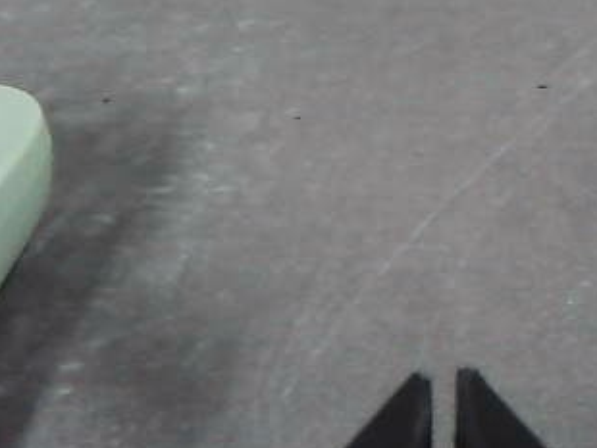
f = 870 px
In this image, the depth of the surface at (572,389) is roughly 27 centimetres.
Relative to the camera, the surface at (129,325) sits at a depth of 32 centimetres.
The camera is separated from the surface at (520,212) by 35 centimetres.
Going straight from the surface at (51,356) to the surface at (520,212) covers 18 centimetres.
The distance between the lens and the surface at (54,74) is 50 centimetres.
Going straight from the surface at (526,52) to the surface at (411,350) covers 24 centimetres.
